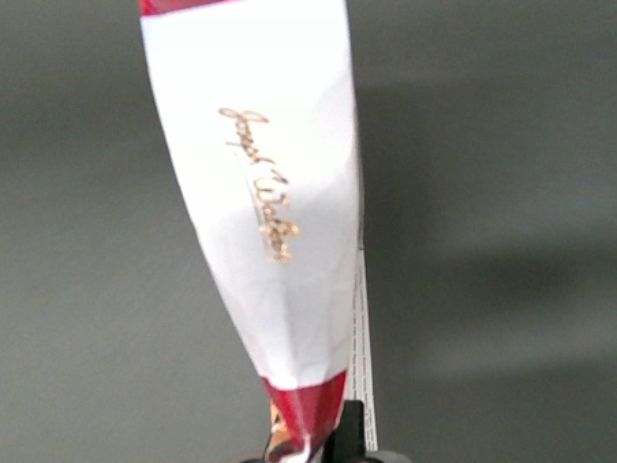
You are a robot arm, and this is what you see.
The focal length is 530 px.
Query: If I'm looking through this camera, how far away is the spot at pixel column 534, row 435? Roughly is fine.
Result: 9 inches
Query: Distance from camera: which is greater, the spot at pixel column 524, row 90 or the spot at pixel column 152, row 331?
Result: the spot at pixel column 152, row 331
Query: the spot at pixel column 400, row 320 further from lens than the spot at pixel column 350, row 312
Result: yes
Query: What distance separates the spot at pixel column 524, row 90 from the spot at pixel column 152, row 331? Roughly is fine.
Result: 8 inches
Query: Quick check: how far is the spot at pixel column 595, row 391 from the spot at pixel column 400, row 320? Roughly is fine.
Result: 4 inches
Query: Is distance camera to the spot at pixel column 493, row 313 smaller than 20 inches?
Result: yes
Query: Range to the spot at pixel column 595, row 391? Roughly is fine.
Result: 9 inches
